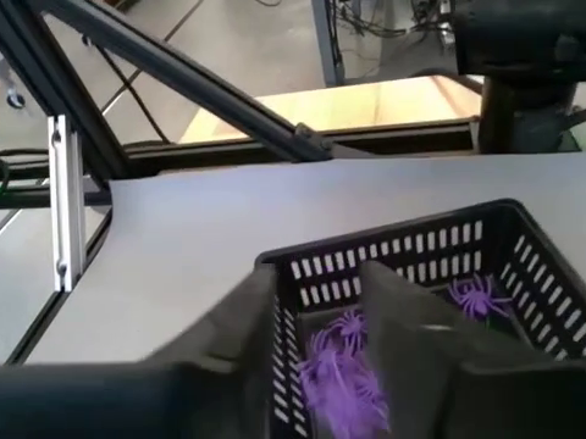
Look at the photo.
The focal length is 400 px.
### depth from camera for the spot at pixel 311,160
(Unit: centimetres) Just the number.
32.7

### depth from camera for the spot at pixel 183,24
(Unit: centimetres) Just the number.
297.9

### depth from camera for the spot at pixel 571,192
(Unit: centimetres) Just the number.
28.4

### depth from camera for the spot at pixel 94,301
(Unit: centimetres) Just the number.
31.9

